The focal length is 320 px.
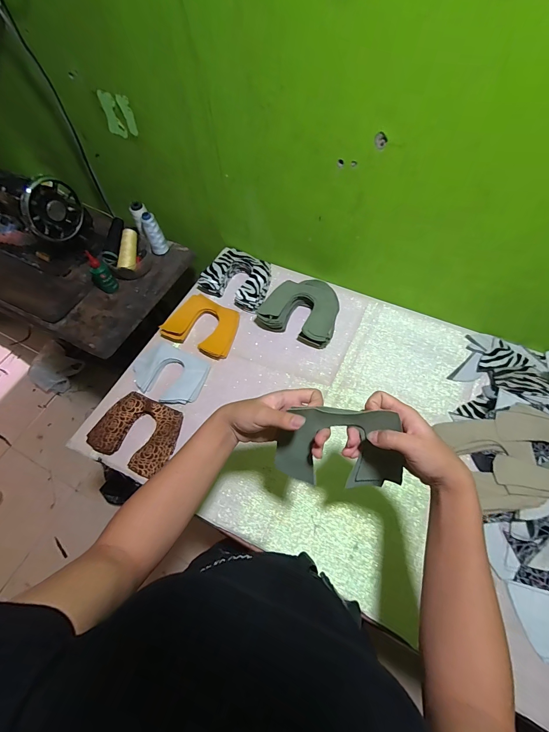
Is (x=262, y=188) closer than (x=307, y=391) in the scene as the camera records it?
No

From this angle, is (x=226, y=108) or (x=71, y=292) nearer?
(x=226, y=108)

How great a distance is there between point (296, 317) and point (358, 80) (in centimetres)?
43.0

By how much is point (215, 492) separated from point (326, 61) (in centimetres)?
70.6

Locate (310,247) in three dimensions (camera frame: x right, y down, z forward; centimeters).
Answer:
(8.5, -27.7, 74.8)

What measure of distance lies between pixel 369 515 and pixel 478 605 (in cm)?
27.1

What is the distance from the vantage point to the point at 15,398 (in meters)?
1.567

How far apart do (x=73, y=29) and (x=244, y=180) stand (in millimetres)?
418

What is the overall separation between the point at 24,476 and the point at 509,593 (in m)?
1.694

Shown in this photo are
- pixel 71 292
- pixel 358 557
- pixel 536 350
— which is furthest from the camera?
pixel 71 292

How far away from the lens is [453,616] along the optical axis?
0.294 metres

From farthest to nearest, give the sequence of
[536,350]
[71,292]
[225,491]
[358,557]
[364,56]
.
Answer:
[71,292], [536,350], [225,491], [358,557], [364,56]

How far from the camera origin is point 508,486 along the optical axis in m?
0.540

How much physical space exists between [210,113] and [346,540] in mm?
826

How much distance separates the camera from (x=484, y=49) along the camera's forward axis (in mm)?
389

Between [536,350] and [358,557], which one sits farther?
[536,350]

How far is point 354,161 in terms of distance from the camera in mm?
556

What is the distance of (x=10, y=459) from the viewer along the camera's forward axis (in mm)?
1423

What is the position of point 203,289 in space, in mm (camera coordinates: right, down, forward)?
(-176, -189, 792)

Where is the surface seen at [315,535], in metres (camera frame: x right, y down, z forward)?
(0.070, 0.290, 0.547)

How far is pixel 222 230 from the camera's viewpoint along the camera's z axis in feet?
2.755

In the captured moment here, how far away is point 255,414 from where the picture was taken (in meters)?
0.357

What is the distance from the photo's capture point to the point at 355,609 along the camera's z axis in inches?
16.26
